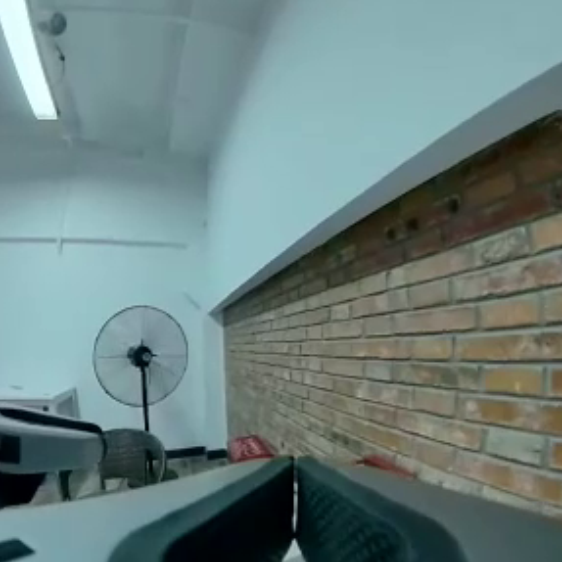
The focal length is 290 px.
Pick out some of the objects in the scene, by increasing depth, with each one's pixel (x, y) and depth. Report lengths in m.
- gray chair: [136, 457]; 1.259 m
- red object: [251, 447]; 1.473 m
- black pedestal fan: [141, 351]; 2.065 m

